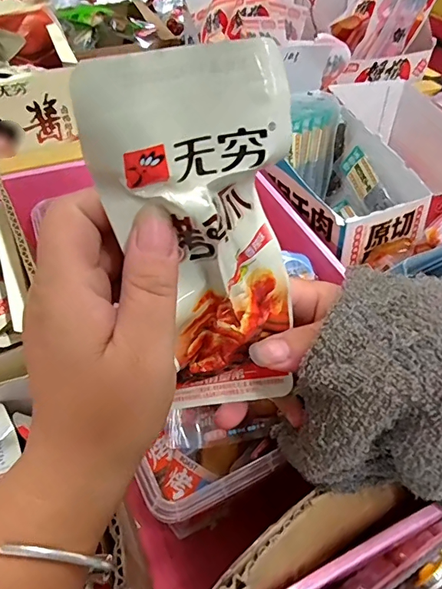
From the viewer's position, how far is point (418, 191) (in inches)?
16.53

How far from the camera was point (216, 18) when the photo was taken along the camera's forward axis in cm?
54.0

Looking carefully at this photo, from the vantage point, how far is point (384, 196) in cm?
44.4

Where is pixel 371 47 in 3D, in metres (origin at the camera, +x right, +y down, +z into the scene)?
(0.191, -0.314, 0.551)

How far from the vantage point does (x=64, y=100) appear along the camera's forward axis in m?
0.43

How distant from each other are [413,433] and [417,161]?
1.639 feet

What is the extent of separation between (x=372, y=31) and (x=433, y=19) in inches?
43.88

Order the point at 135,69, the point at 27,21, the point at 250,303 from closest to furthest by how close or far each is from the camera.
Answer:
1. the point at 135,69
2. the point at 250,303
3. the point at 27,21

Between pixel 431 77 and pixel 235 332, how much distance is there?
0.62 m

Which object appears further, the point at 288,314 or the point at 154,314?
the point at 288,314

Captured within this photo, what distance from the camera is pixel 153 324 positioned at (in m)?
0.15

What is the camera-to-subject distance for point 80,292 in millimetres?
146

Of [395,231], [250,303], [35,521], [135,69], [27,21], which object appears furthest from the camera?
[27,21]

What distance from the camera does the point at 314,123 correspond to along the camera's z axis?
1.517 feet

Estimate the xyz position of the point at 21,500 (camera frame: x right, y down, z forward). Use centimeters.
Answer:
(-6.9, 7.2, 15.0)

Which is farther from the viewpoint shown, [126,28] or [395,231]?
[126,28]

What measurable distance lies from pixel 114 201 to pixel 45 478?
3.94 inches

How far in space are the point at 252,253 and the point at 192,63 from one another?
7.5 cm

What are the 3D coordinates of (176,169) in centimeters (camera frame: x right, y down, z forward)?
(-1.5, -4.3, 15.0)

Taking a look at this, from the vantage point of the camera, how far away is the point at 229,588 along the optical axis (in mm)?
194

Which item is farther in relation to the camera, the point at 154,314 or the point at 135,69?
the point at 154,314

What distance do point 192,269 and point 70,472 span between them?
0.09 metres

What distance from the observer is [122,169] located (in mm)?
139
